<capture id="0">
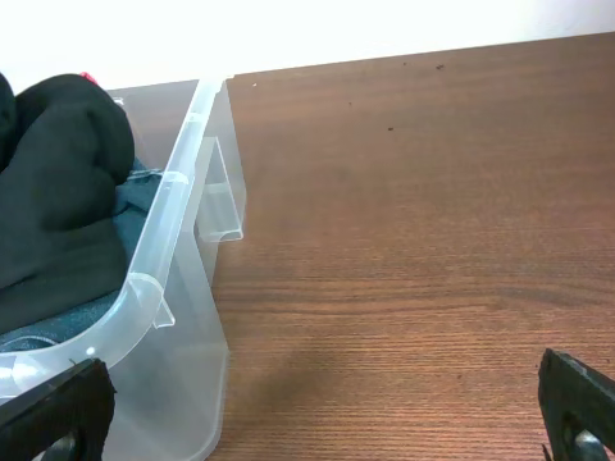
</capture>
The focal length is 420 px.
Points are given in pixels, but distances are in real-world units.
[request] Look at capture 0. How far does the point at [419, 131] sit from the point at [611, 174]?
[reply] About 0.171 m.
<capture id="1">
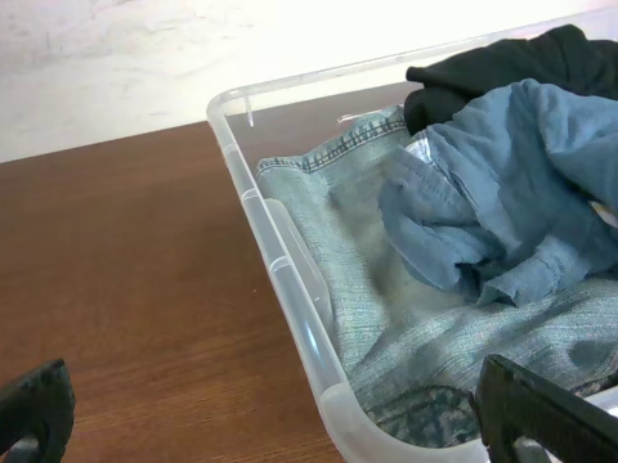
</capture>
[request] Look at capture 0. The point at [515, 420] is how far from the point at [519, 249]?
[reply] Around 0.127 m, point to point.
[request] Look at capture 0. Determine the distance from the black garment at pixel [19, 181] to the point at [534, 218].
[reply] Looks like 0.347 m.
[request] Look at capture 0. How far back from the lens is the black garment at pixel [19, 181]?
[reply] Estimated at 0.231 m.
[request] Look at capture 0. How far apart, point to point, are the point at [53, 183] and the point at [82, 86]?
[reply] Best guess: 0.086 m.
